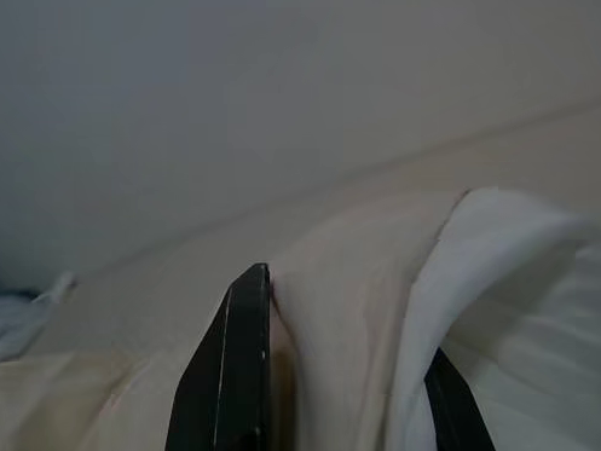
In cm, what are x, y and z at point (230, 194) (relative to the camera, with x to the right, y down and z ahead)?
(-12.4, -5.6, 85.8)

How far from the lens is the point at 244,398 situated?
67 mm

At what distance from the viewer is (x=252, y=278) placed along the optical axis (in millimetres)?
86

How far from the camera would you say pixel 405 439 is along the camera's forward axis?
0.069 metres

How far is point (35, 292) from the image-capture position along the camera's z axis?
101.4 cm

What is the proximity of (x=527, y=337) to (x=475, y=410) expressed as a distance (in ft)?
0.152

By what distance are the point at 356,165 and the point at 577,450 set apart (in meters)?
0.740

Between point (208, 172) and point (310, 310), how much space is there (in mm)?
780

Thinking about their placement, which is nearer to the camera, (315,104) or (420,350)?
(420,350)

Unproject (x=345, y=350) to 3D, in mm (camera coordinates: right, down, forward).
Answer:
(7, 20, 79)

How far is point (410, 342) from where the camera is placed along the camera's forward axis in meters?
0.075

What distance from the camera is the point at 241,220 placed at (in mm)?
873

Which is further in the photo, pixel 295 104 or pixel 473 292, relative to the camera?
pixel 295 104

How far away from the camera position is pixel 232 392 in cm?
6.8

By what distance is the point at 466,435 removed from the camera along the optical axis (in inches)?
2.71

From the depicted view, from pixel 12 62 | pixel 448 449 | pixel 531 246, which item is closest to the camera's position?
pixel 448 449

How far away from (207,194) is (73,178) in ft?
0.840

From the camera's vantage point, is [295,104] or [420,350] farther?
[295,104]

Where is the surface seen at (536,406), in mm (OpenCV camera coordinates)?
(48, 37, 105)

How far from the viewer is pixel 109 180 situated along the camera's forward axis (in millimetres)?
869

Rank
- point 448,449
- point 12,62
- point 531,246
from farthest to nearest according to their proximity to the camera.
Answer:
point 12,62 > point 531,246 > point 448,449

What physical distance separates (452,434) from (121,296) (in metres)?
0.804

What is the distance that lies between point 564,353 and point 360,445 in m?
0.065
